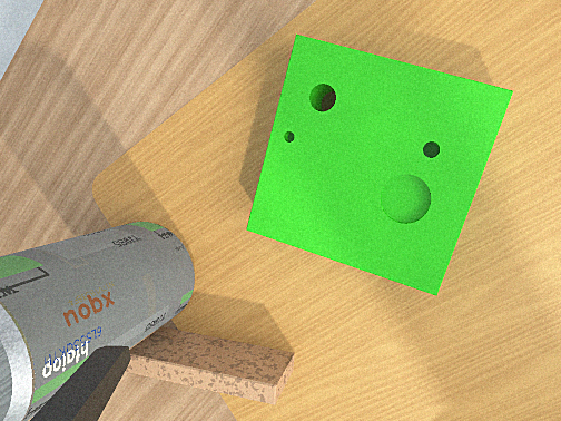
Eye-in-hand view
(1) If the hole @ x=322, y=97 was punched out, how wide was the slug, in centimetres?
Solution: 1.3 cm.
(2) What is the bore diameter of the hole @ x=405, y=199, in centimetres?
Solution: 2.4 cm.
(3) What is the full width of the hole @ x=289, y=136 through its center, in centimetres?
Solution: 0.5 cm.
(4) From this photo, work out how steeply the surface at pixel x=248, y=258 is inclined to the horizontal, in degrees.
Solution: 0 degrees.
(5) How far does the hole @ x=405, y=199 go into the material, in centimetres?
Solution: 0.4 cm.
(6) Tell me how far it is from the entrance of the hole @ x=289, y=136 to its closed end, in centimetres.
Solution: 0.7 cm.
